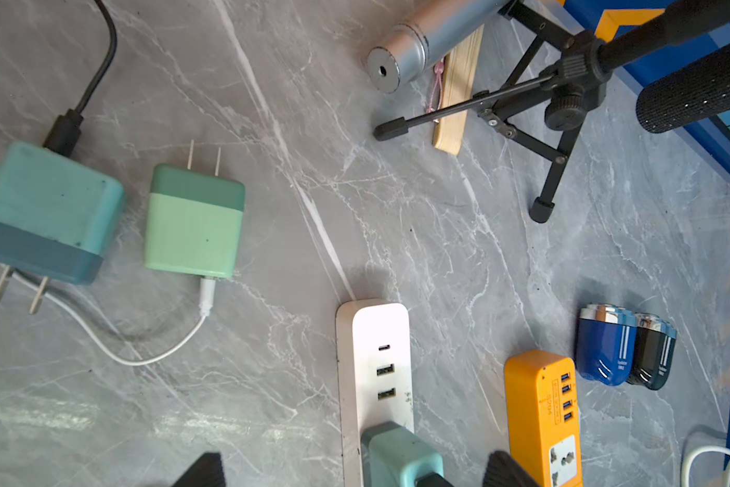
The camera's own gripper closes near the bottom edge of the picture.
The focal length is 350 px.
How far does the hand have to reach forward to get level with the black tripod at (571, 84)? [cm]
16.5 centimeters in the pointing direction.
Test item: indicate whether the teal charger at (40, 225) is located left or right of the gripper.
I'm going with left.
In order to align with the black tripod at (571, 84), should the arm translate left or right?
Easy: right.
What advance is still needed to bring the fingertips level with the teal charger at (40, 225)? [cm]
Something like 7.1 centimeters.
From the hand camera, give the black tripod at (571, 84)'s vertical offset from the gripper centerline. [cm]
8.8 centimeters up in the wrist view.
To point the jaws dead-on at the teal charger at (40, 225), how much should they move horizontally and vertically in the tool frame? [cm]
The gripper should go 12.7 centimeters left and 4.1 centimeters up.
